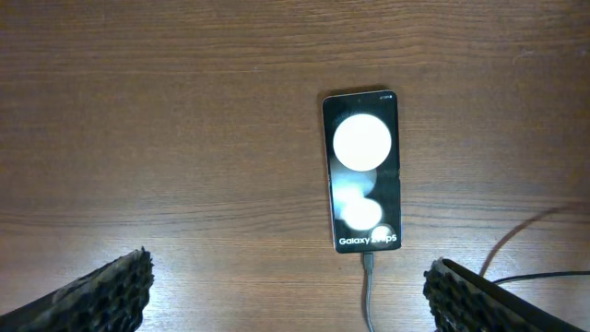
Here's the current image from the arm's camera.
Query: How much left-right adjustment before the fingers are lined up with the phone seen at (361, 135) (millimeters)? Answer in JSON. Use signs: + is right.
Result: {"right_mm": 64}
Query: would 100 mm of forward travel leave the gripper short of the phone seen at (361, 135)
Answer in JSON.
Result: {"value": true}
